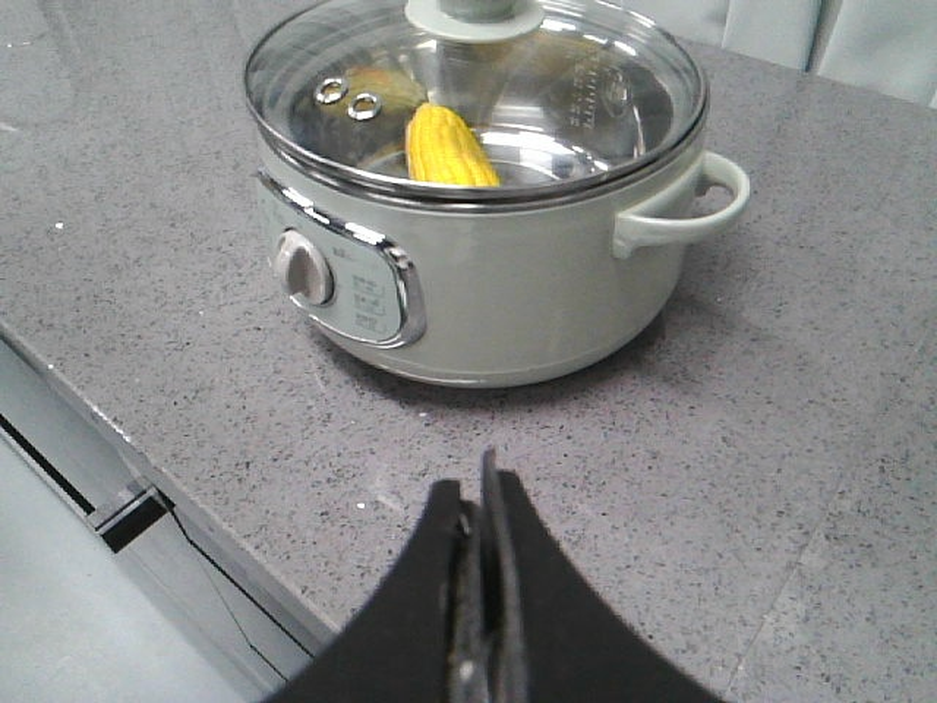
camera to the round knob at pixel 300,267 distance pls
35.5 cm
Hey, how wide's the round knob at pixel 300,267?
3.9 cm
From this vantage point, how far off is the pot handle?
32.0 cm
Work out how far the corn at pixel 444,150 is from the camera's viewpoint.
41.2 cm
